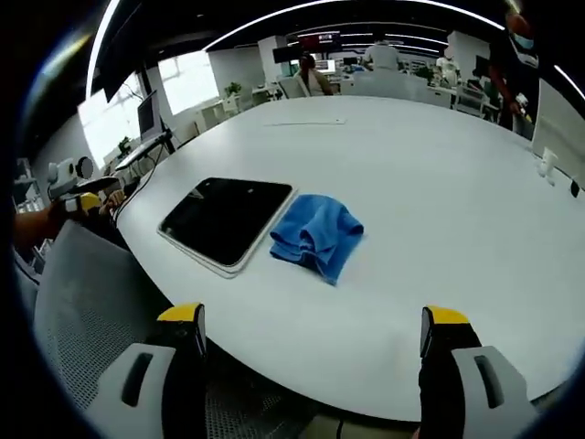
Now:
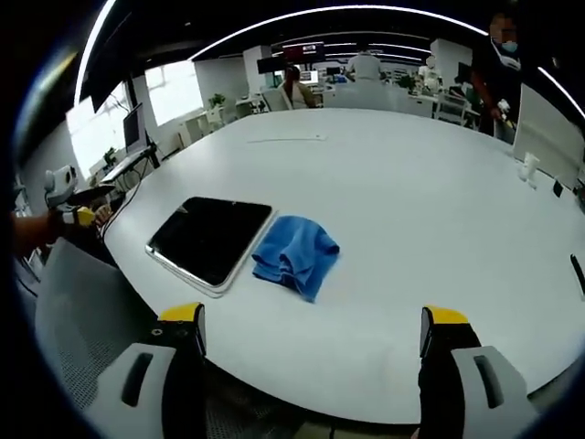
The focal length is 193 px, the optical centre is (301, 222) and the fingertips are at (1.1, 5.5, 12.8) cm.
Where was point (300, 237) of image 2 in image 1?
[322, 214]
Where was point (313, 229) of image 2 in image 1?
[336, 207]
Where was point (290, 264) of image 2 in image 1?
[312, 241]
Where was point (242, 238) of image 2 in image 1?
[259, 218]
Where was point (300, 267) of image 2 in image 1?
[322, 245]
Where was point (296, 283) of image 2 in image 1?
[317, 263]
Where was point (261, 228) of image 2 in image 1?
[280, 207]
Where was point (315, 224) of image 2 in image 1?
[338, 203]
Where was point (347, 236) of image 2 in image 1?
[371, 217]
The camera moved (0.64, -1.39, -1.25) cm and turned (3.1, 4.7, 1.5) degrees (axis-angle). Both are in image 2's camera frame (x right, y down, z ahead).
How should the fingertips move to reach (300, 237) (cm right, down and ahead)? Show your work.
Same point in image 1: (322, 214)
Lens distortion: small
Corrected for the turn = (322, 214) rotated by (-3.1, -4.7, -1.5) degrees = (306, 224)
Parallax in y = 224 - 237 = -13 px
Pixels from centre = 224 - 222 = 2 px
Depth = (focal length * move down - pixels from centre * move ahead) / parallax = (193 * (-1.39) - 2 * (-1.25)) / (-13) = (-268.27 - (-2.5)) / (-13) = -265.77 / (-13) = 20.4 cm
Right of the camera = (x - centre x) * depth / focal length = (300 - 301) * 20.4 / 193 = -0.1 cm
Down from the camera = (y - centre y) * depth / focal length = (237 - 222) * 20.4 / 193 = 1.6 cm
Offset = (right, down, depth) - fingertips = (-0.1, 1.6, 20.4) - (1.1, 5.5, 12.8) = (-1.2, -3.9, 7.6) cm
Would the fingertips close on that exact spot? no
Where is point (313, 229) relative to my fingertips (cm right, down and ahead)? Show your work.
Same point in image 1: (336, 207)
Lens distortion: small
Corrected for the turn = (336, 207) rotated by (-3.1, -4.7, -1.5) degrees = (320, 217)
Parallax in y = 217 - 229 = -12 px
Pixels from centre = 217 - 222 = -5 px
Depth = (focal length * move down - pixels from centre * move ahead) / parallax = (193 * (-1.39) - (-5) * (-1.25)) / (-12) = (-268.27 - 6.25) / (-12) = -274.52 / (-12) = 22.9 cm
Right of the camera = (x - centre x) * depth / focal length = (313 - 301) * 22.9 / 193 = 1.4 cm
Down from the camera = (y - centre y) * depth / focal length = (229 - 222) * 22.9 / 193 = 0.8 cm
Offset = (right, down, depth) - fingertips = (1.4, 0.8, 22.9) - (1.1, 5.5, 12.8) = (0.3, -4.7, 10.1) cm
Would the fingertips close on that exact spot? no
